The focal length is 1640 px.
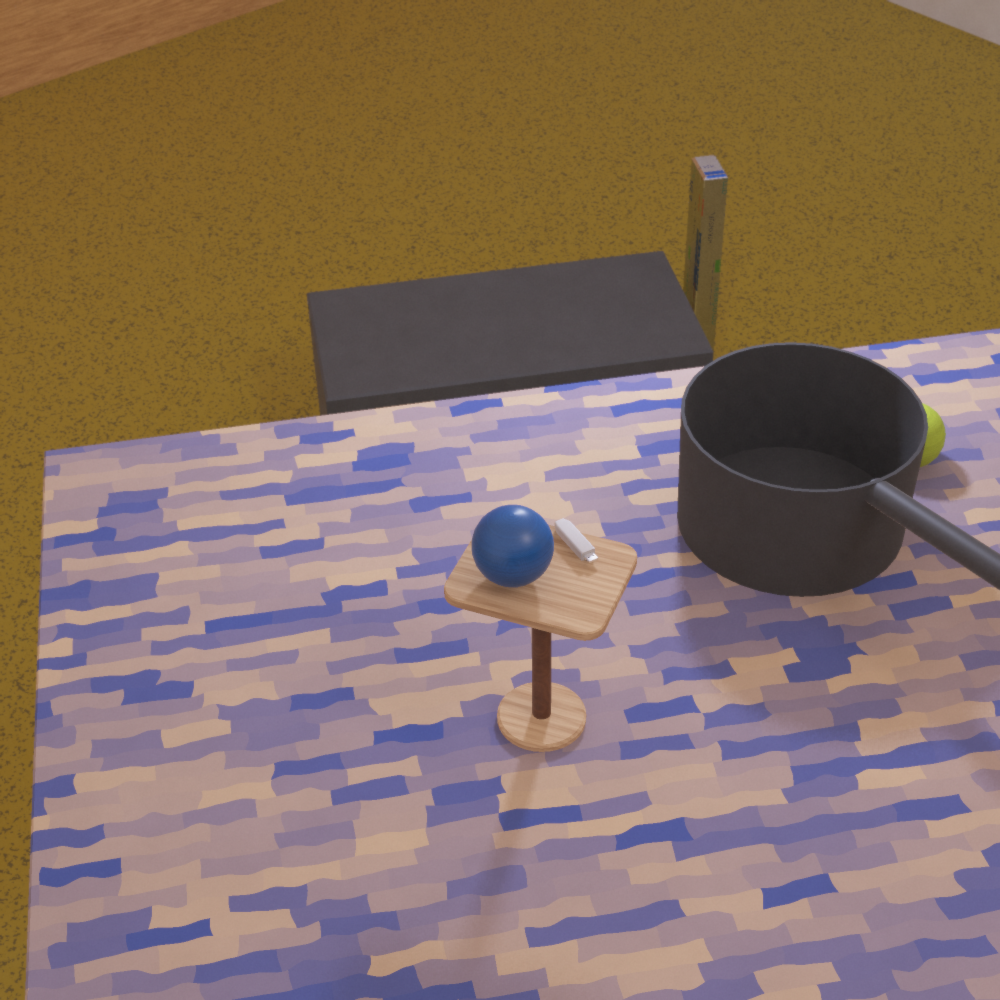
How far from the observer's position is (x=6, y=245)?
3.56 meters

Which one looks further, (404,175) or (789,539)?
(404,175)

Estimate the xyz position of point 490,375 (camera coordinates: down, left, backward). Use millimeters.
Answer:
(-196, 15, -2573)

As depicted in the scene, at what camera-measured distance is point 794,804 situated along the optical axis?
3.868ft

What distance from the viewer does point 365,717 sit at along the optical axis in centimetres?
125.0

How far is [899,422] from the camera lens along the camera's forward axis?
1.39m

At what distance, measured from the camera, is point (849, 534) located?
1300 millimetres

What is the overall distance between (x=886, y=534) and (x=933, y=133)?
277.9 cm

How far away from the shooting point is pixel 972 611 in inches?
52.16

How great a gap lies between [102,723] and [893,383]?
70.2 centimetres

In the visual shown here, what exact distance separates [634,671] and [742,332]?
2.06 m

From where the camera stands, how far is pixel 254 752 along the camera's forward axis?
1.23 m

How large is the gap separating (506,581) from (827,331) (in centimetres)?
227.7

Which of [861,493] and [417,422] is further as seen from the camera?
[417,422]

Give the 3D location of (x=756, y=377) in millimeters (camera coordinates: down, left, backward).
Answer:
(-107, -224, -1431)

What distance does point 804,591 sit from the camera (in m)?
1.34

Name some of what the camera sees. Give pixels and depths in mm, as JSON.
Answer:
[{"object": "plug", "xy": [575, 540], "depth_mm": 1155}]

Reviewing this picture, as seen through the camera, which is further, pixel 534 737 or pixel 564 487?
pixel 564 487
